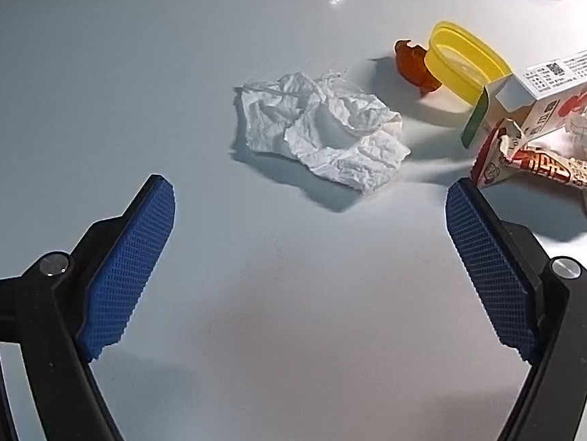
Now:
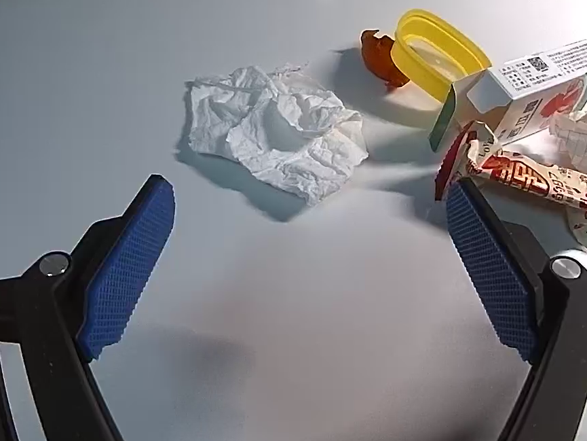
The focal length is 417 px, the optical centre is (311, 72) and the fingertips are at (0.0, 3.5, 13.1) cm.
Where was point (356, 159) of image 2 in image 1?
[401, 154]
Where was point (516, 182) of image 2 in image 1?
[542, 170]
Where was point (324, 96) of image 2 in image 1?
[368, 99]
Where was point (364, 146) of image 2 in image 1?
[406, 143]
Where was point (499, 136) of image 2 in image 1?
[525, 133]
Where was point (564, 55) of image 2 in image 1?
[577, 61]
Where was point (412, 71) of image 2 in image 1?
[445, 76]
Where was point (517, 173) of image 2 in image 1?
[542, 163]
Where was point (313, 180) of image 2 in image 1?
[367, 173]
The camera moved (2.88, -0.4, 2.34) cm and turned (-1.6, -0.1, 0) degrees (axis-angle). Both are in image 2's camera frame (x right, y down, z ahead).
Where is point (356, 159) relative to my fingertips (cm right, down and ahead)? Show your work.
Same point in image 1: (401, 154)
Lens distortion: small
With the camera's turn undone = (401, 154) rotated by (1.6, 0.1, 0) degrees = (401, 142)
Shift in x = 401 − 356 = 45 px
Pixels from centre = 401 − 311 = 90 px
Depth = (focal length × move right − pixels from centre × move ahead) ÷ shift = (417 × 2.88 − 90 × 2.34) ÷ 45 = (1200.96 − 210.6) ÷ 45 = 990.36 ÷ 45 = 22.0 cm
Right of the camera = (x − centre x) × depth ÷ focal length = (356 − 311) × 22.0 ÷ 417 = 2.4 cm
Down from the camera = (y − centre y) × depth ÷ focal length = (159 − 72) × 22.0 ÷ 417 = 4.6 cm
Offset = (right, down, depth) − fingertips = (2.4, 4.6, 22.0) − (0.0, 3.5, 13.1) = (2.4, 1.1, 8.9) cm
If I closed now, would that point be between the fingertips? no
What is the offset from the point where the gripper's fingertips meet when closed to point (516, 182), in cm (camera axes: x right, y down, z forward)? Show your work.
Same point in image 1: (542, 170)
Lens distortion: too large to triangulate
Depth by eye ≈ 17.5 cm
Right of the camera ≈ 9.7 cm
Down from the camera ≈ 5.2 cm
Offset = (right, down, depth) − fingertips = (9.7, 5.2, 17.5) − (0.0, 3.5, 13.1) = (9.7, 1.7, 4.4) cm
If I closed now, would that point be between the fingertips? no
